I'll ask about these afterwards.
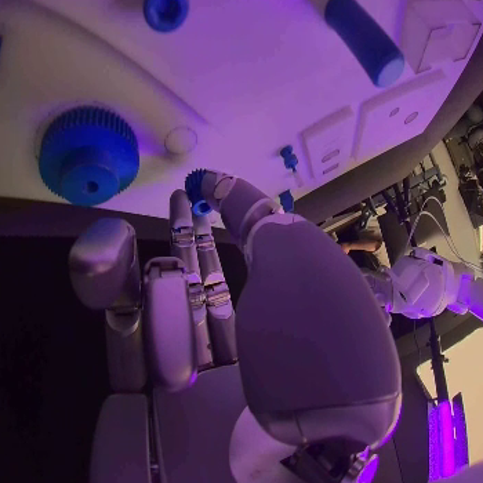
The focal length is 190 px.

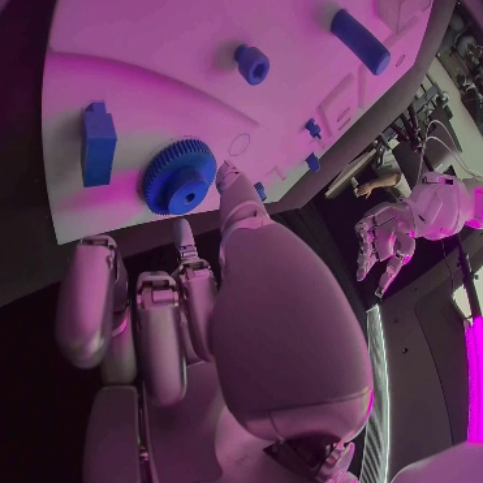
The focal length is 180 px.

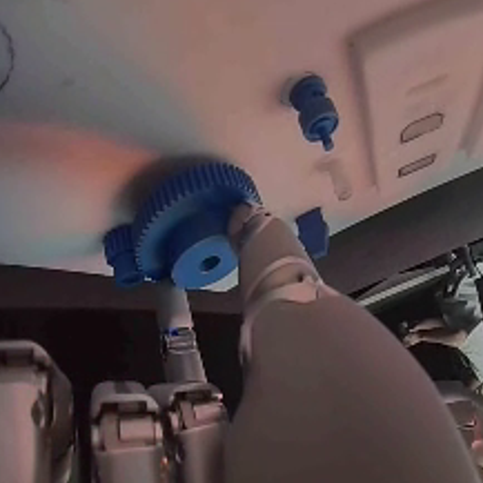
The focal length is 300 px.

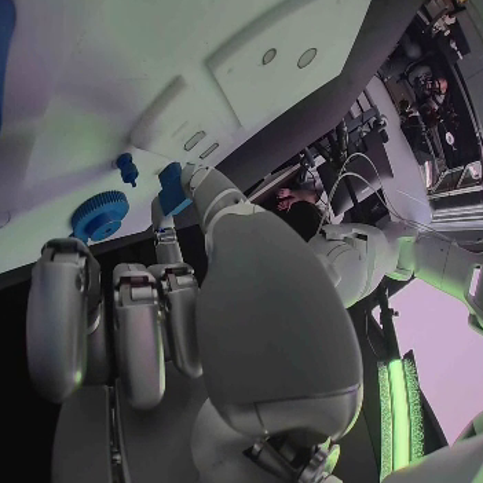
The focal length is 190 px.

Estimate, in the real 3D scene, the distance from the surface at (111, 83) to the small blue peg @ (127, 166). 62 mm.
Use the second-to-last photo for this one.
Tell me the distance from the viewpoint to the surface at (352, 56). 101 mm.
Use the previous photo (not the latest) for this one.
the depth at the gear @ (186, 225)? 132 mm.
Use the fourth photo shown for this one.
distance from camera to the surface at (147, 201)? 226 mm.
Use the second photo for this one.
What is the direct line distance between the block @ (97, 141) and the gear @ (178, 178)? 65 mm.
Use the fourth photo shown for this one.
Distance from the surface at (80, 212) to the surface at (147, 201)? 106 mm.
